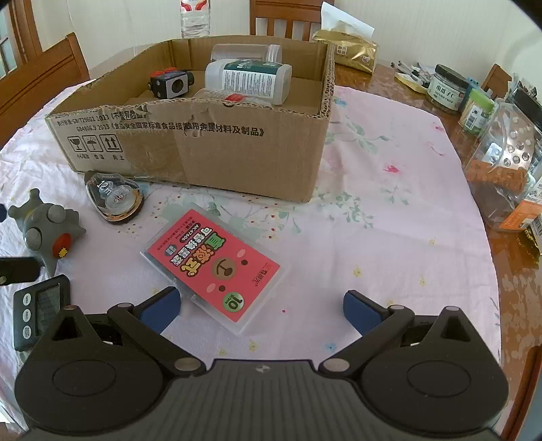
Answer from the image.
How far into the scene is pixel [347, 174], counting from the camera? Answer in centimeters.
21.1 centimeters
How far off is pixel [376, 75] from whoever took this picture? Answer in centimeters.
38.5 centimeters
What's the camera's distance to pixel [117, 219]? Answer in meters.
0.172 meters
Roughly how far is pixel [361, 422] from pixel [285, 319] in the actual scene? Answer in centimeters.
10.8 centimeters
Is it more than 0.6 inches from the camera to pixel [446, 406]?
yes
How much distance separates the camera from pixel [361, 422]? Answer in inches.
1.4 inches
